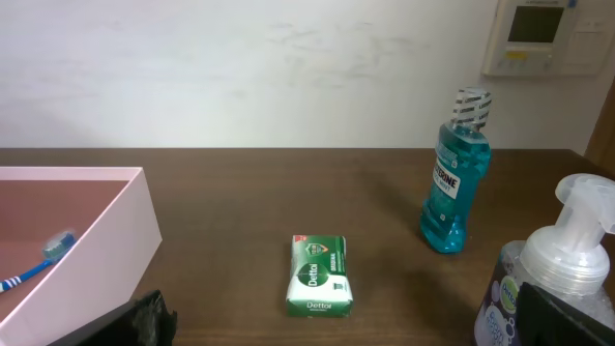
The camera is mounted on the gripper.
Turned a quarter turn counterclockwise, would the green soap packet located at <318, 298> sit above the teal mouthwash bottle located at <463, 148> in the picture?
No
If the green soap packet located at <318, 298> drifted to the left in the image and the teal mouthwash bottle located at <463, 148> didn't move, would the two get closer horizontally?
No
